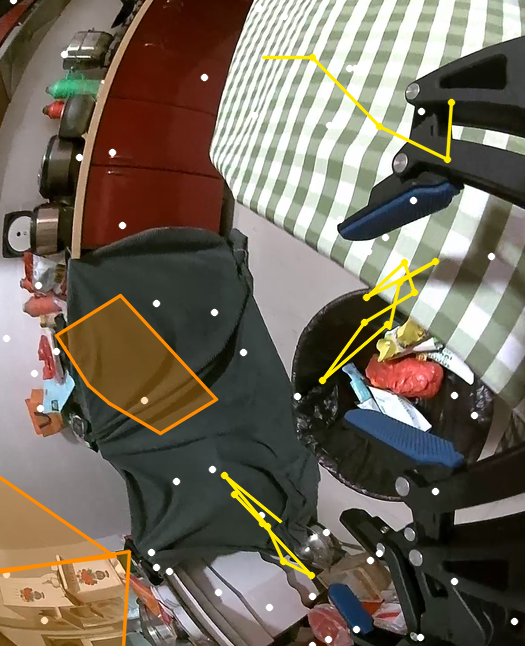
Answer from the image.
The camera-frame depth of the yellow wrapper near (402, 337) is 257 millimetres.
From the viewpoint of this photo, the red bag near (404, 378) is 268 millimetres away.
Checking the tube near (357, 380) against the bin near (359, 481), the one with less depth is the bin.
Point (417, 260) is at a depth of 138 millimetres.
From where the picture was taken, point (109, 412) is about 1145 millimetres away.
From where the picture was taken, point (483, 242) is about 105 millimetres away.
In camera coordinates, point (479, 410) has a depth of 159 millimetres.
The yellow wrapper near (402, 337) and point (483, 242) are 166 millimetres apart.
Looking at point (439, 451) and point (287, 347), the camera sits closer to point (439, 451).
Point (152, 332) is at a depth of 1168 millimetres.
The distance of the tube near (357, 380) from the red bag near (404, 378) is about 65 millimetres.
